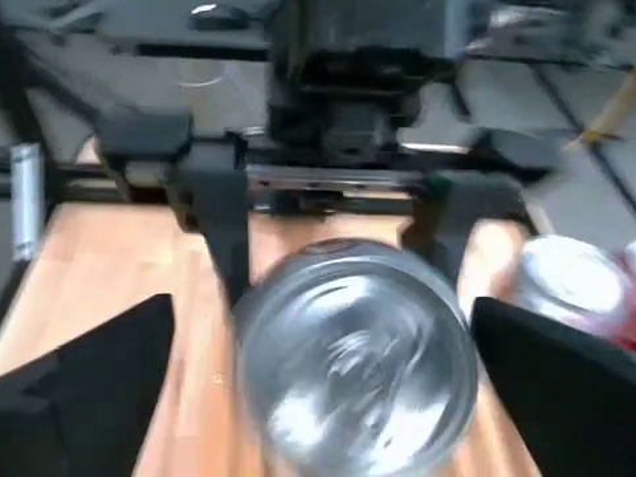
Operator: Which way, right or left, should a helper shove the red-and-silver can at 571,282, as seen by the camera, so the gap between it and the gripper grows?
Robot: right
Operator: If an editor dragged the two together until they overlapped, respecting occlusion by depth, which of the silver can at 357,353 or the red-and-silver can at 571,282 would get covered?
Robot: the red-and-silver can
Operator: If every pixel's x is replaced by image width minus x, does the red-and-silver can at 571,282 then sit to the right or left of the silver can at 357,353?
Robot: left
